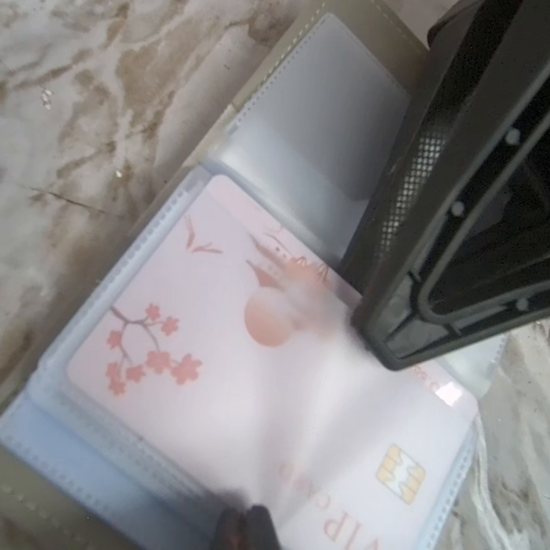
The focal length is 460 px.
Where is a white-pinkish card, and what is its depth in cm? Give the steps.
Position in the image: (227, 361)
Edges: (138, 272), (434, 501)
Apparent size = sqrt((434 - 138)^2 + (501 - 272)^2) = 374 px
Real size ≈ 8.3 cm
Distance = focal length * real size / apparent size = 460 * 8.3 / 374 = 10.2 cm
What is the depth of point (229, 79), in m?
0.148
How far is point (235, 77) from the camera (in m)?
0.149
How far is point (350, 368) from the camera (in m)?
0.107
